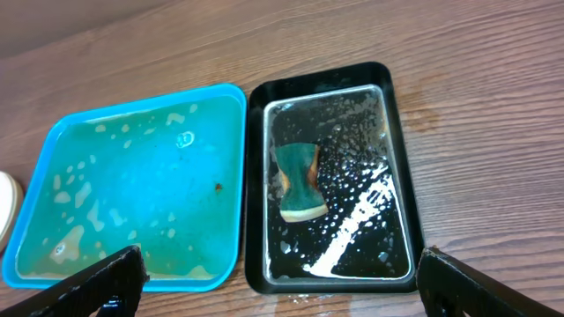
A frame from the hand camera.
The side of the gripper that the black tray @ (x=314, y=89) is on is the right.
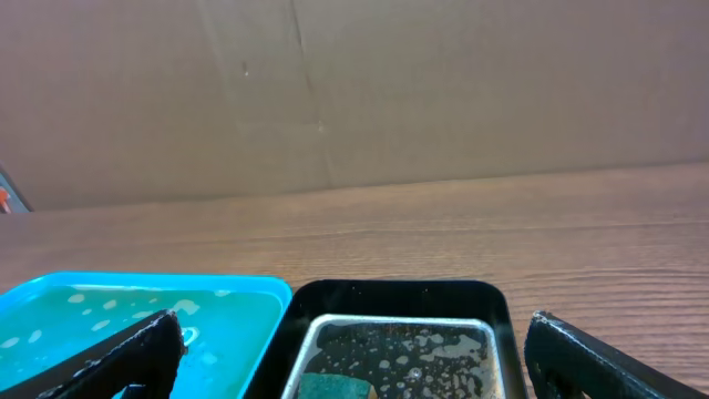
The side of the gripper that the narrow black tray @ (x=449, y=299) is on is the right.
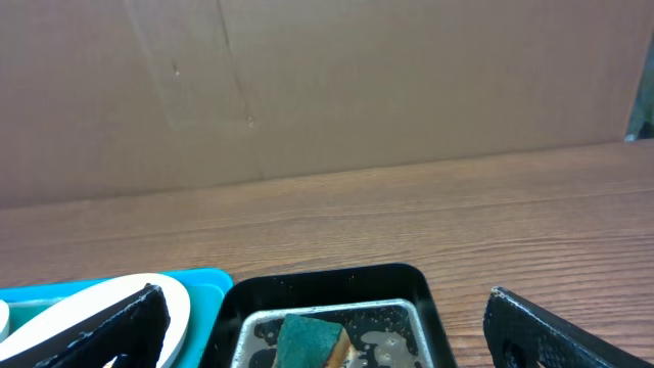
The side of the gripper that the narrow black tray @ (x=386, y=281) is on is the right.
